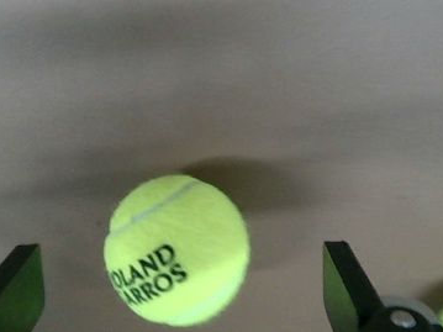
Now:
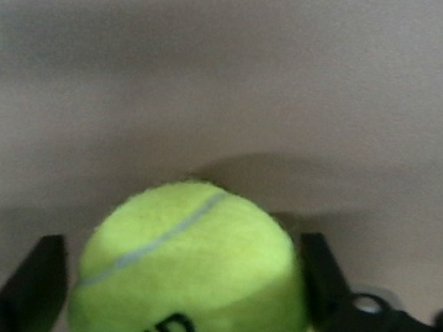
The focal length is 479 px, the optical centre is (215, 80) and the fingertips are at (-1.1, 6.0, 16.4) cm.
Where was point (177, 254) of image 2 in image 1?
[166, 214]
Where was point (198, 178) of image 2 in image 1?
[186, 169]
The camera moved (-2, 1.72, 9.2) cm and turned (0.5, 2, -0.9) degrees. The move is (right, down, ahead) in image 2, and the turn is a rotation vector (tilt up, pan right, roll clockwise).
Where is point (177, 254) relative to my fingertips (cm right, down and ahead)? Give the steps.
In image 1: (166, 214)
Lens distortion: small
With the camera's turn undone = (166, 214) rotated by (-0.5, -2, 0.9) degrees = (147, 218)
Shift in y = 218 - 254 = -36 px
Pixels from centre = 218 - 80 = 138 px
Depth = (focal length * move down - pixels from centre * move ahead) / shift = (479 * 1.72 - 138 * 9.2) / (-36) = (823.88 - 1269.6) / (-36) = -445.72 / (-36) = 12.4 cm
Right of the camera = (x - centre x) * depth / focal length = (177 - 215) * 12.4 / 479 = -1.0 cm
Down from the camera = (y - centre y) * depth / focal length = (254 - 80) * 12.4 / 479 = 4.5 cm
Offset = (right, down, depth) - fingertips = (-1.0, 4.5, 12.4) - (-1.1, 6.0, 16.4) = (0.1, -1.5, -4.0) cm
Would the fingertips close on that exact spot? no
